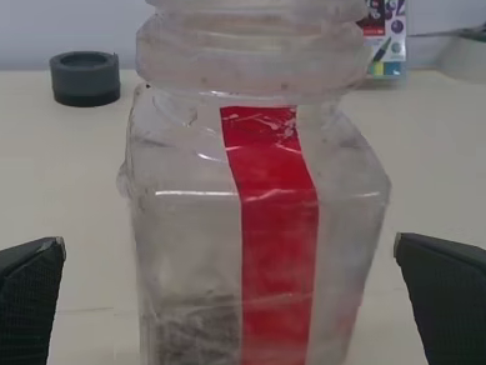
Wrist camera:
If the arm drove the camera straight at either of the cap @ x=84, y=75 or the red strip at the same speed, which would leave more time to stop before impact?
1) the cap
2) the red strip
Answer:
1)
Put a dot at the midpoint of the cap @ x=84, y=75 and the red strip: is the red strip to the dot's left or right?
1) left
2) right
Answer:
2)
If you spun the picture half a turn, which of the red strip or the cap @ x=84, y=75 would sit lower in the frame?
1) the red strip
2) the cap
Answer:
2)
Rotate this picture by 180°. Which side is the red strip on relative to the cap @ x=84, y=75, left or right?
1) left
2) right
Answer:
1)
